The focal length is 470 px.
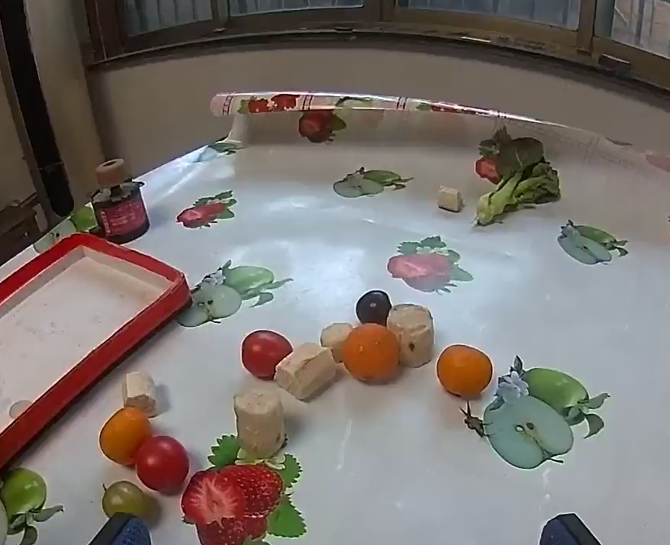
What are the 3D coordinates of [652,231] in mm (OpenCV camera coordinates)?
(381, -72, 480)

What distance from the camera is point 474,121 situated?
1.918 ft

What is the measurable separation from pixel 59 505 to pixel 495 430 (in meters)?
0.28

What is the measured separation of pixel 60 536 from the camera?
0.692 ft

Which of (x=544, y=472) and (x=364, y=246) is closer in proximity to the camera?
(x=544, y=472)

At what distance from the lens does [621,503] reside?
0.700 feet

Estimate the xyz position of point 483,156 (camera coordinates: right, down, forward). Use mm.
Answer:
(193, -161, 594)

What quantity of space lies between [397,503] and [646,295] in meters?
0.32

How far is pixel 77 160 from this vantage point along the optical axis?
1.85 m

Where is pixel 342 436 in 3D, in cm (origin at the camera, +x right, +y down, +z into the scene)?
(0.4, 9.7, 26.8)

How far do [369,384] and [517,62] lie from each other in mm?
1173

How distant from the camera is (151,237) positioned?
19.78 inches

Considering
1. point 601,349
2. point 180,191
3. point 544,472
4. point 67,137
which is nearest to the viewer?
point 544,472

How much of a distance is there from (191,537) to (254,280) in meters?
0.23

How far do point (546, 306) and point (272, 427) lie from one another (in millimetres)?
248

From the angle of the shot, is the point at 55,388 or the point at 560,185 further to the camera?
the point at 560,185

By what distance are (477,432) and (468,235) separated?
24.2cm

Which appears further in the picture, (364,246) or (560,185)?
(560,185)

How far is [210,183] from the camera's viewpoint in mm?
610

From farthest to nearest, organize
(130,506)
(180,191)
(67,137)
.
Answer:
(67,137)
(180,191)
(130,506)

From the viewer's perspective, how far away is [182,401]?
0.976 ft

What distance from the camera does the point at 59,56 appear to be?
5.274 feet

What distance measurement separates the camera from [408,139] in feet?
2.07
